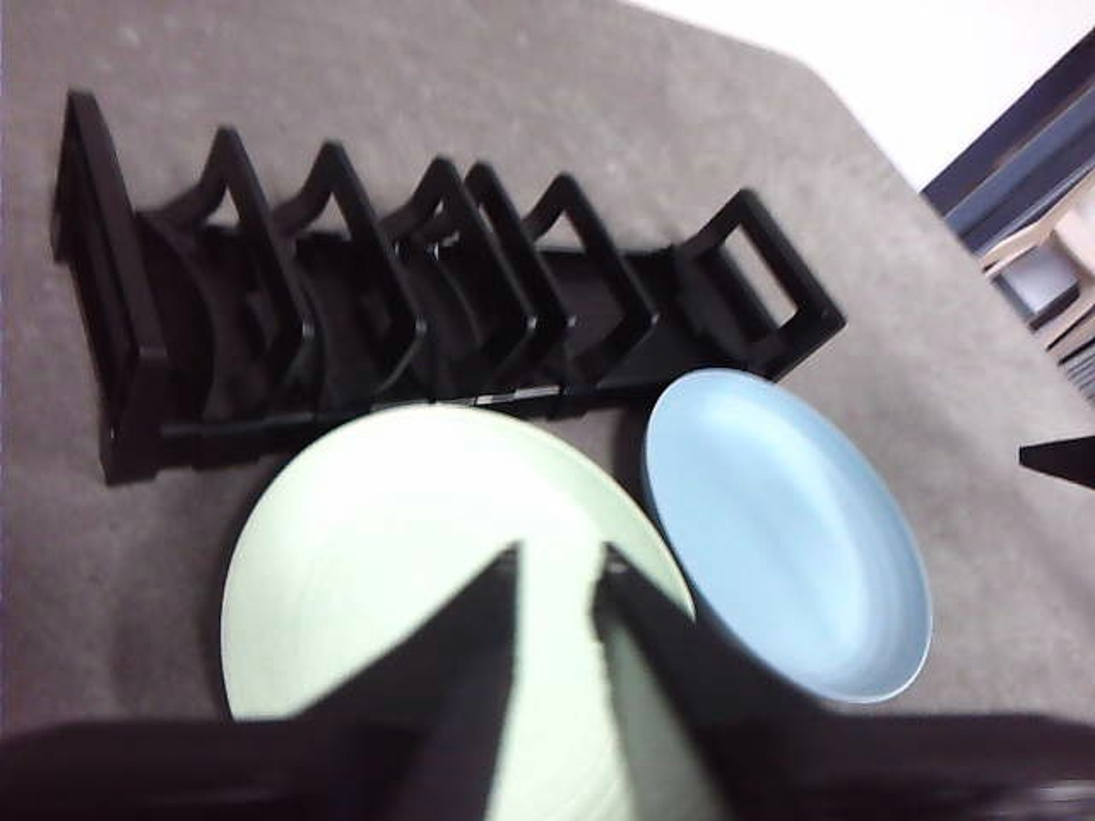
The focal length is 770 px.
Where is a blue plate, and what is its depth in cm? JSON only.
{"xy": [789, 534], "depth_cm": 45.9}
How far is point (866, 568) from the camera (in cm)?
47.6
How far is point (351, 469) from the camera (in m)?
0.318
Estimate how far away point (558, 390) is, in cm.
39.6
